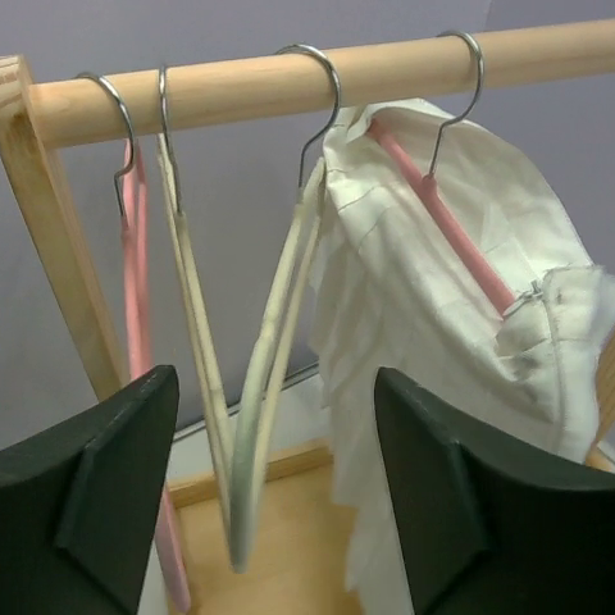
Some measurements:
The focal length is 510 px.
[request] What's the distance between the gripper's fingertips and the silver hook at pixel (470, 41)?
[reply] 21.2 centimetres.
